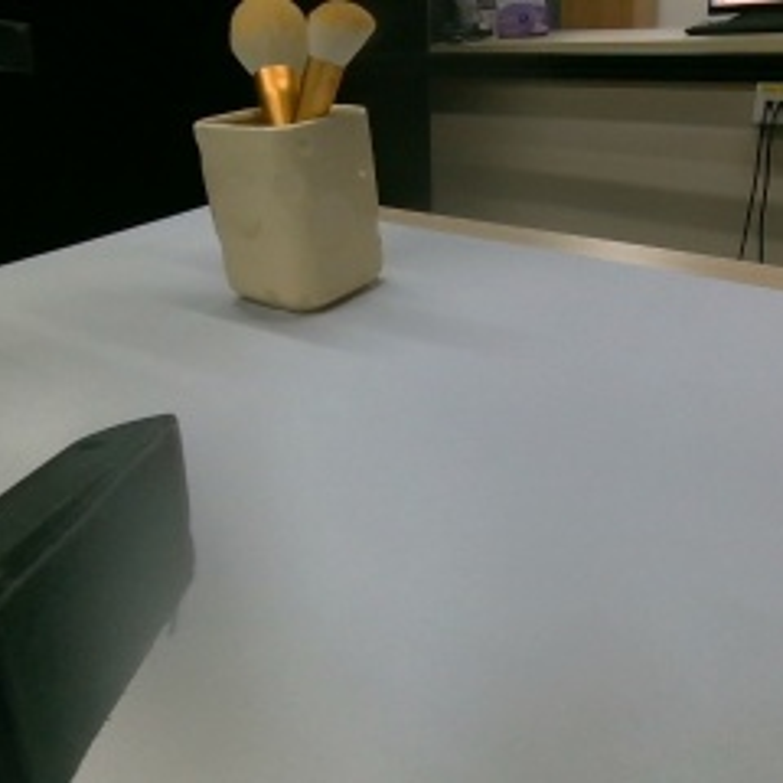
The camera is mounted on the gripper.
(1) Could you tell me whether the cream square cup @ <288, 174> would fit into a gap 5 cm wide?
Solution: no
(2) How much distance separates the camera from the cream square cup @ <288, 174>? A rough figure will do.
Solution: 38 cm
